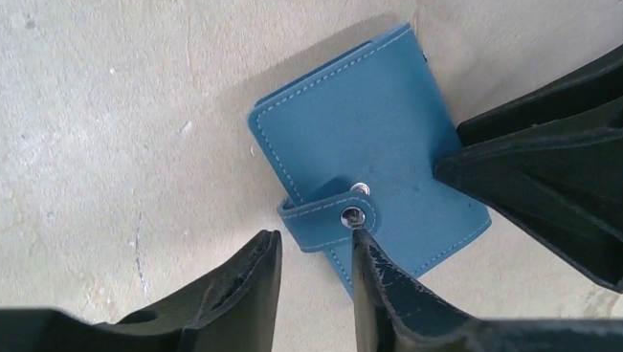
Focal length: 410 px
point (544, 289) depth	0.23 m
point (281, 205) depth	0.18 m
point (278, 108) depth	0.16 m
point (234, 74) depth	0.17 m
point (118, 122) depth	0.16 m
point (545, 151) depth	0.13 m
